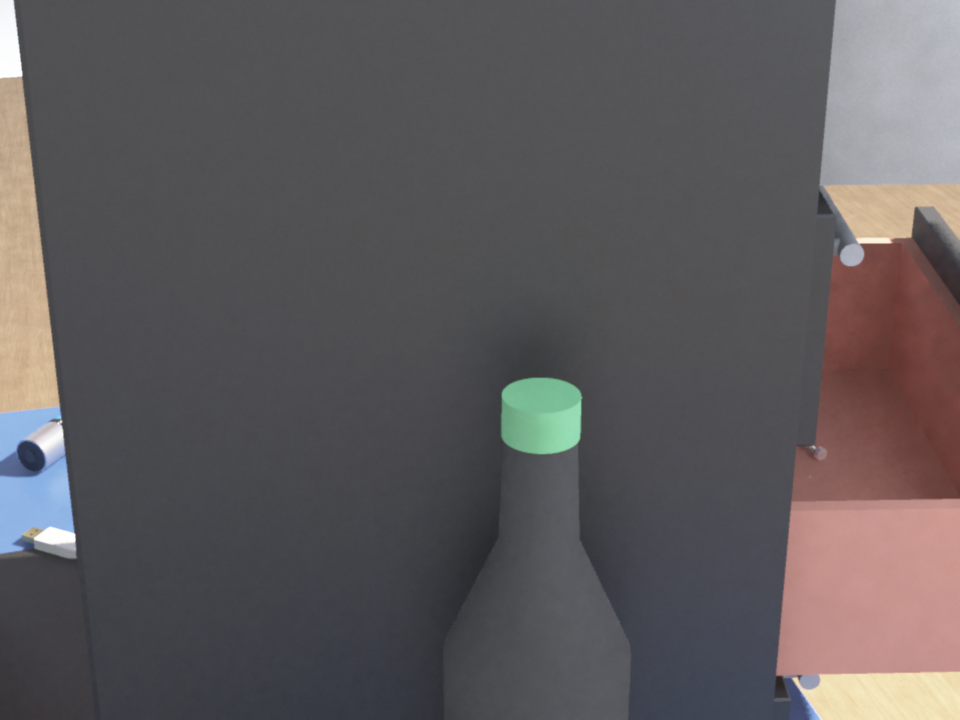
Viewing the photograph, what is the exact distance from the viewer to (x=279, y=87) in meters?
0.65

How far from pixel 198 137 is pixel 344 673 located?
249 millimetres

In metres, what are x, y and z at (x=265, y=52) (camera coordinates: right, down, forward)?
(-0.079, -0.113, 0.646)

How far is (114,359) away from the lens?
27.45 inches

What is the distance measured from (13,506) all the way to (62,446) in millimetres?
64

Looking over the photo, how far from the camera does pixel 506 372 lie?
0.70 metres

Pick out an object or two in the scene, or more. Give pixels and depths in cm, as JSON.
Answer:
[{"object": "plug", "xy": [52, 541], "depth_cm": 112.6}]

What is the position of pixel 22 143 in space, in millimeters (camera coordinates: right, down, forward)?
(-1221, -578, 4682)

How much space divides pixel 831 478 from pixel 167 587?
386mm

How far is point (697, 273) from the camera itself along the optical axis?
2.262 feet

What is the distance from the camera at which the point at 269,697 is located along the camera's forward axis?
770 mm

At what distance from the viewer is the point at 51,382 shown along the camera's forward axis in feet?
11.07

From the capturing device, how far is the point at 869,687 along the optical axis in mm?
2490

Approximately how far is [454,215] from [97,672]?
0.857 feet

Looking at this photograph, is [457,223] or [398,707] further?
[398,707]

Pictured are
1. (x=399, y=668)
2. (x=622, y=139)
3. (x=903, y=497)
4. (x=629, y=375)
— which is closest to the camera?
(x=622, y=139)

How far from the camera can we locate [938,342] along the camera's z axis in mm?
970

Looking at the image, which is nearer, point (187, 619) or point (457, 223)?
point (457, 223)
